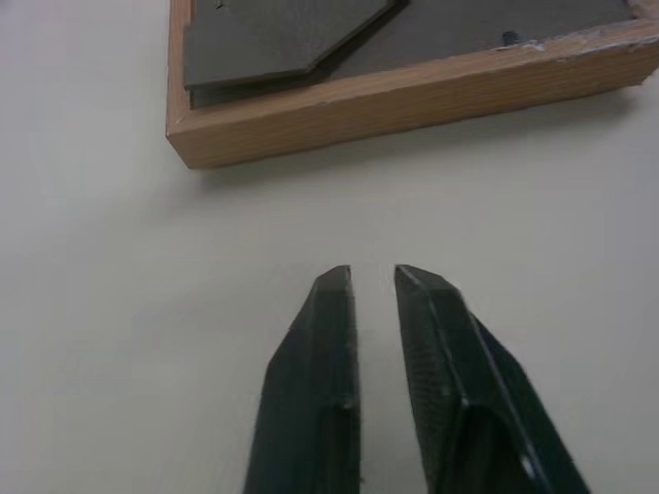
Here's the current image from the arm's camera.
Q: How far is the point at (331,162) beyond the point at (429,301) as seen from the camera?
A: 0.09 m.
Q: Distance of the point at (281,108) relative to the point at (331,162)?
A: 0.03 m.
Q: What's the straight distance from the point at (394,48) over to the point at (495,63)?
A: 0.04 m.
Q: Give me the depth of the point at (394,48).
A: 0.15 m.
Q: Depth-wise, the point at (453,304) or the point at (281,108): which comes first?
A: The point at (453,304).
